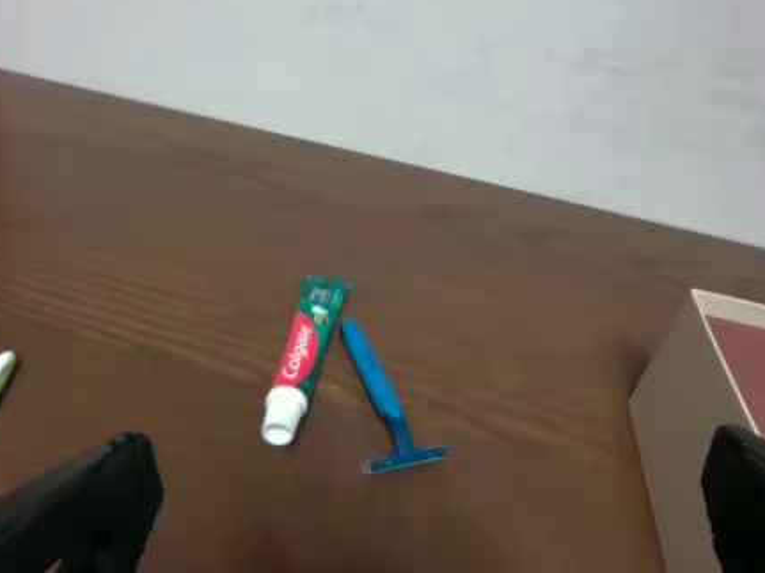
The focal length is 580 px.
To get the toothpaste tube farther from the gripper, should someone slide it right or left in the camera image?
left
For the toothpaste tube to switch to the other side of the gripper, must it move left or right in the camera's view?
right
